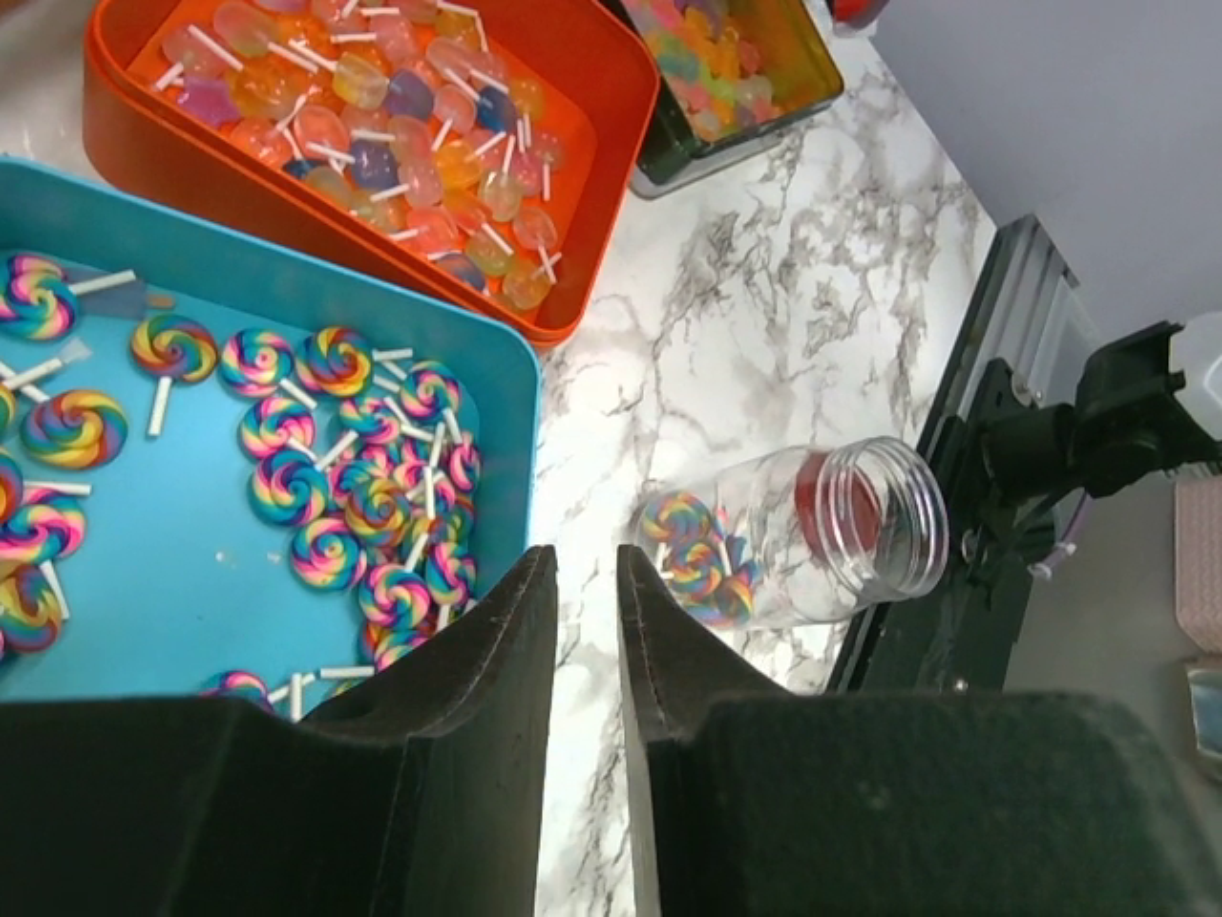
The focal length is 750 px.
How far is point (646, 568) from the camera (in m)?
0.127
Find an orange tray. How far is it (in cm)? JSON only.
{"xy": [149, 148], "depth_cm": 24.2}
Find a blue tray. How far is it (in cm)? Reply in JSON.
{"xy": [184, 591], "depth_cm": 24.8}
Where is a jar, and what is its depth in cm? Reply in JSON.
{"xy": [795, 535], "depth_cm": 27.7}
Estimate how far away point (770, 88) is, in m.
0.505
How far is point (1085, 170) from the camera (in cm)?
67.1
